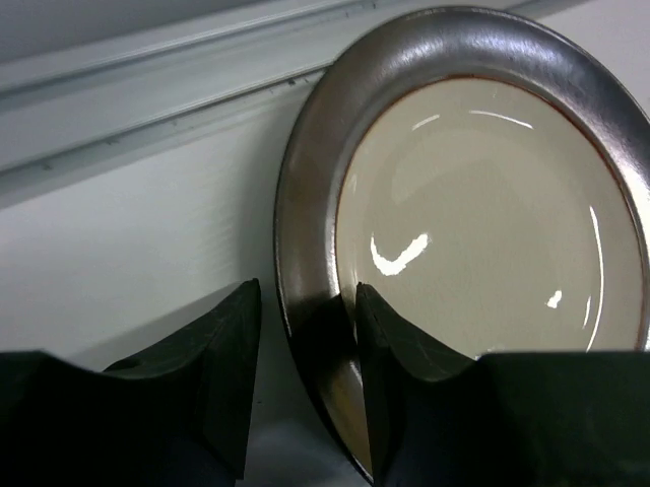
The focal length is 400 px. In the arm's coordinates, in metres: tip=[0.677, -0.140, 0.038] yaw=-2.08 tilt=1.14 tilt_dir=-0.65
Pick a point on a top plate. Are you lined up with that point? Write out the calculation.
Top plate: pixel (465, 172)
Going straight down, the gripper lands at: (310, 293)
Offset right in the picture ≈ 0.075 m
Offset up in the picture ≈ 0.059 m
Picture right, in the arm's axes = (cos(yaw), sin(yaw)) = (cos(-2.08), sin(-2.08)) = (-0.487, -0.873)
Picture up, in the arm's axes = (-sin(yaw), cos(yaw)) = (0.873, -0.487)
Move = offset right × picture right + offset up × picture up = 0.075 × (-0.487, -0.873) + 0.059 × (0.873, -0.487) = (0.015, -0.094) m
Goal = tip + move = (0.677, -0.140) + (0.015, -0.094) = (0.692, -0.234) m
Distance to move = √(0.015² + (-0.094)²) = 0.095 m
Lined up (within 0.02 m)? 0.095 ≥ 0.02, so no
